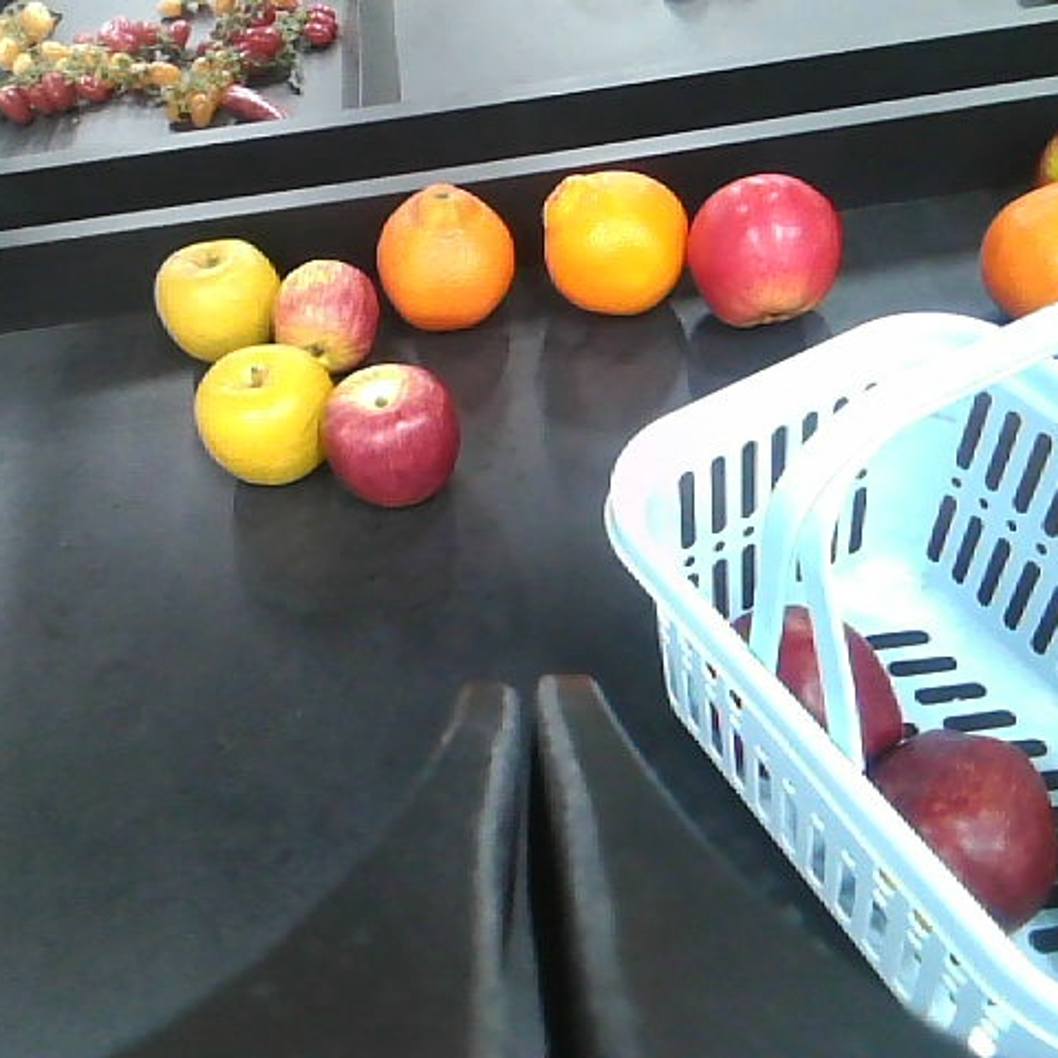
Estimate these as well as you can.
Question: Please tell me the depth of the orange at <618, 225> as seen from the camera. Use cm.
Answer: 67.7 cm

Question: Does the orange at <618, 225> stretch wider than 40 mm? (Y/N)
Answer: Y

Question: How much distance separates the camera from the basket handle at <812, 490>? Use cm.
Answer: 30.1 cm

